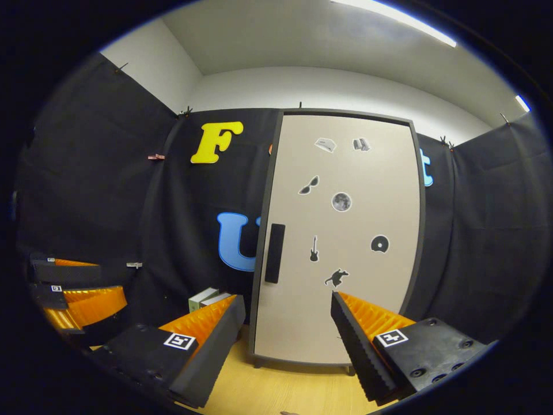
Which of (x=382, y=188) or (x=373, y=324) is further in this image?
(x=382, y=188)

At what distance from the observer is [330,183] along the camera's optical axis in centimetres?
39.0

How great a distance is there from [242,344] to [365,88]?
1.821m

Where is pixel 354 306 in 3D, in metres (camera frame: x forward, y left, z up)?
(0.110, -0.057, -0.084)

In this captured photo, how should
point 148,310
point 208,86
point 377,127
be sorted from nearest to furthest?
1. point 377,127
2. point 148,310
3. point 208,86

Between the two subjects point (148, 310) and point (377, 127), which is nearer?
point (377, 127)

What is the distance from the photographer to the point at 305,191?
398 mm

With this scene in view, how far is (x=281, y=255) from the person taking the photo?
37.9 centimetres

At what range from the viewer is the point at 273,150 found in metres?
0.434

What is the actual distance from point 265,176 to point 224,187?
22.7 centimetres

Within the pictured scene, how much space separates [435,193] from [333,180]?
0.881 metres

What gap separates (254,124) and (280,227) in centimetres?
85.8

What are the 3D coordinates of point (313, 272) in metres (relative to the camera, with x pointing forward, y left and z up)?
(0.364, -0.078, -0.155)

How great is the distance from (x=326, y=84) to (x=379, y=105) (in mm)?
410

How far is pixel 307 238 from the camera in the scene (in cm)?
37.9

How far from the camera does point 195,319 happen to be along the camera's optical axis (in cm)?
9.4

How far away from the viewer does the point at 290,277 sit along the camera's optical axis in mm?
372

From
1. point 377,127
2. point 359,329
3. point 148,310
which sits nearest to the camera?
point 359,329

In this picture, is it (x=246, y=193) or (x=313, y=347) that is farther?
(x=246, y=193)

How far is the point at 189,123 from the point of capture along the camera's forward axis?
1065 millimetres

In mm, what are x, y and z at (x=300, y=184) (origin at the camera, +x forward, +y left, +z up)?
(403, -52, 57)

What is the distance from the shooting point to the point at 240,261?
87.9 cm

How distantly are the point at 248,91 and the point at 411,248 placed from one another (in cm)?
141.6
